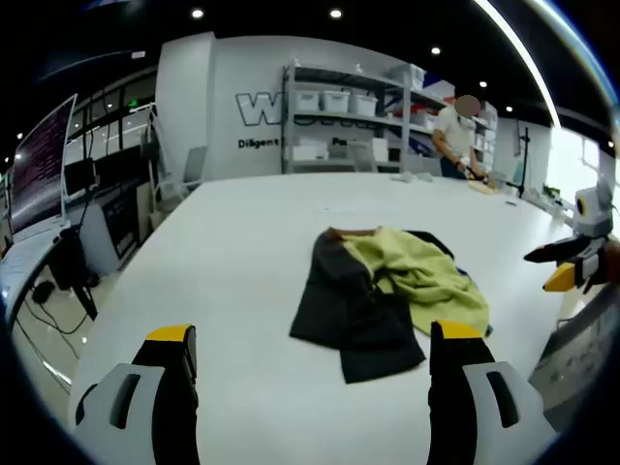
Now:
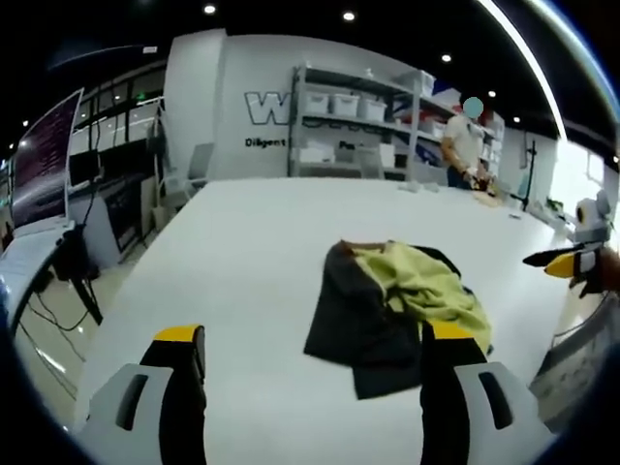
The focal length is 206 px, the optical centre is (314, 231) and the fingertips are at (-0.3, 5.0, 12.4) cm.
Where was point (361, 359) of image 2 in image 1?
[349, 342]
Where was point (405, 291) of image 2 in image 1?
[394, 272]
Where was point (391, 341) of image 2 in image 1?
[381, 323]
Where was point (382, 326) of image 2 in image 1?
[370, 309]
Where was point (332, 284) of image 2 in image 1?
[321, 270]
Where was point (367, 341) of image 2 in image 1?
[355, 323]
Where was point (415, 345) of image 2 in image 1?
[406, 327]
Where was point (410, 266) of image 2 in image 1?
[399, 248]
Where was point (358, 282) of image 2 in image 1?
[347, 266]
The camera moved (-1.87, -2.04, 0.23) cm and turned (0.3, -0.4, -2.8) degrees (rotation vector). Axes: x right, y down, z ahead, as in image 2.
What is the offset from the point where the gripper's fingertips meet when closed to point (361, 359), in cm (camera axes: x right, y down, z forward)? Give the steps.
In image 1: (349, 342)
Lens distortion: too large to triangulate
Depth ≈ 18.8 cm
Right of the camera ≈ 5.1 cm
Down from the camera ≈ 13.8 cm
Offset = (right, down, depth) − fingertips = (5.1, 13.8, 18.8) − (-0.3, 5.0, 12.4) = (5.4, 8.8, 6.4) cm
Between the fingers? no
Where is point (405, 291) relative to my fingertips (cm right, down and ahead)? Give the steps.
In image 1: (394, 272)
Lens distortion: too large to triangulate
Depth ≈ 25.9 cm
Right of the camera ≈ 12.7 cm
Down from the camera ≈ 8.2 cm
Offset = (right, down, depth) − fingertips = (12.7, 8.2, 25.9) − (-0.3, 5.0, 12.4) = (13.0, 3.2, 13.5) cm
Between the fingers? no
